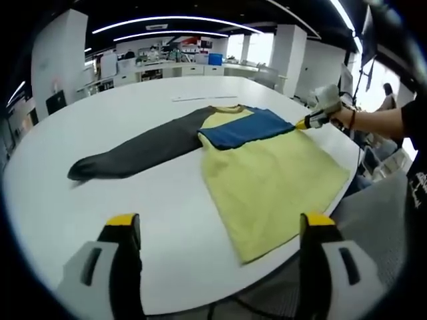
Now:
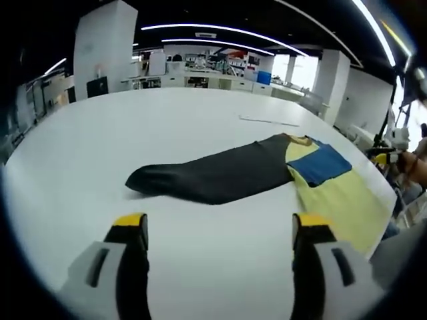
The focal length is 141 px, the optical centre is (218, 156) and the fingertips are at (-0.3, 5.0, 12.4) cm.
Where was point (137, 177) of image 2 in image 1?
[74, 169]
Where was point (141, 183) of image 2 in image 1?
[77, 173]
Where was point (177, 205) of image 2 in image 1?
[101, 184]
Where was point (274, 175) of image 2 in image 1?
[182, 144]
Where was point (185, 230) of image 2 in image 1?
[104, 201]
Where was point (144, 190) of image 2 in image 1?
[80, 178]
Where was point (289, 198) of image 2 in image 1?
[194, 163]
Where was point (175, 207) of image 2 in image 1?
[99, 186]
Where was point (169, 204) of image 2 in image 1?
[96, 185]
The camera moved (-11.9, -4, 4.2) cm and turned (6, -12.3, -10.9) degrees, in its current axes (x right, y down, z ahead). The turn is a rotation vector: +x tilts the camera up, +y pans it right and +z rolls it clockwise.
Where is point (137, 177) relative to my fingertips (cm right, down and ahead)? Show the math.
Same point in image 1: (74, 169)
Lens distortion: too large to triangulate
Depth by eye ~ 19.4 cm
Right of the camera ~ -12.9 cm
Down from the camera ~ 3.3 cm
From the fingertips = (right, down, depth) - fingertips = (-12.9, 3.3, 19.4) - (-0.3, 5.0, 12.4) = (-12.6, -1.7, 7.0) cm
Between the fingers? no
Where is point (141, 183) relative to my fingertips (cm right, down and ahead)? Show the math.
Same point in image 1: (77, 173)
Lens distortion: too large to triangulate
Depth by eye ~ 19.3 cm
Right of the camera ~ -12.1 cm
Down from the camera ~ 4.3 cm
From the fingertips = (right, down, depth) - fingertips = (-12.1, 4.3, 19.3) - (-0.3, 5.0, 12.4) = (-11.8, -0.7, 6.9) cm
Between the fingers? no
